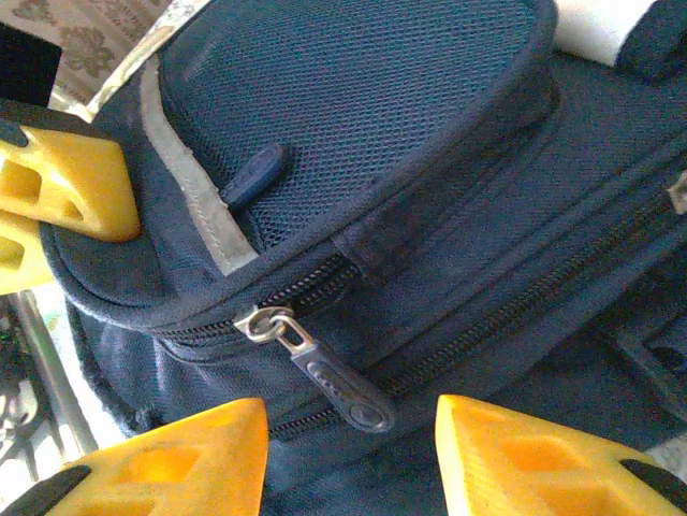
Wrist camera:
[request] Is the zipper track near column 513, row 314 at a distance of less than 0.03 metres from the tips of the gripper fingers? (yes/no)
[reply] No
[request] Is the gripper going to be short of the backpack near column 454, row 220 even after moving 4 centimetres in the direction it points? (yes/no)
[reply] No
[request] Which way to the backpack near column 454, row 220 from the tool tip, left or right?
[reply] Right
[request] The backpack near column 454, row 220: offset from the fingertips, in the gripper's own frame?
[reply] 0.025 metres to the right, 0.037 metres up, 0.025 metres forward
